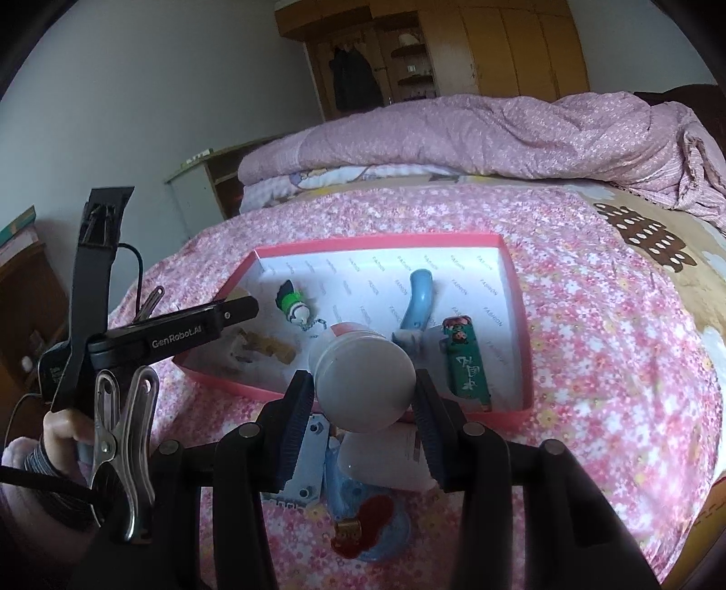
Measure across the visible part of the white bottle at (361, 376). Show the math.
Real span ~ 4.0 cm
Edges: (315, 387), (413, 364)
Apparent span = sqrt((413 - 315)**2 + (387 - 364)**2) = 101 px
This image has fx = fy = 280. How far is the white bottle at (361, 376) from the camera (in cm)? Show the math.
Depth = focal length * real span / apparent span = 280 * 4.0 / 101 = 11.1 cm
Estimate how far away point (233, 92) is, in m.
1.58
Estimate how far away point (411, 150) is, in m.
0.64
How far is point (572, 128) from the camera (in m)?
0.41
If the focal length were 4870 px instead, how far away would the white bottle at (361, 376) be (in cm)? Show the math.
Depth = focal length * real span / apparent span = 4870 * 4.0 / 101 = 192.9 cm
